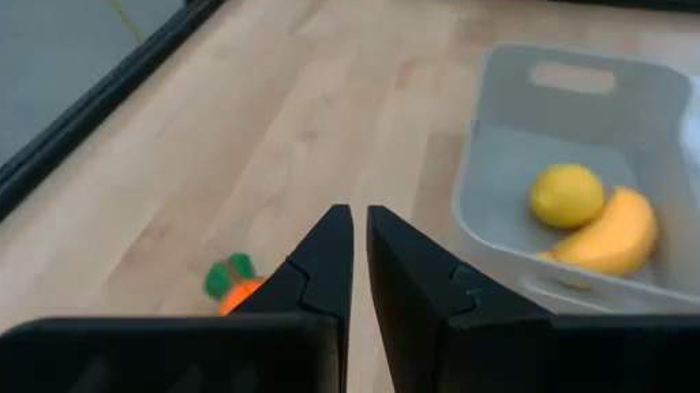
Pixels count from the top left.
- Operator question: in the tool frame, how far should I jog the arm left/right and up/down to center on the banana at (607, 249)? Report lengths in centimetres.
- To line the gripper up with the banana at (607, 249) in its own frame, it should move 16.7 centimetres to the right and 9.4 centimetres down.
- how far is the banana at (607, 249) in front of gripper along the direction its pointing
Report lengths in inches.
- 5.5 inches more.
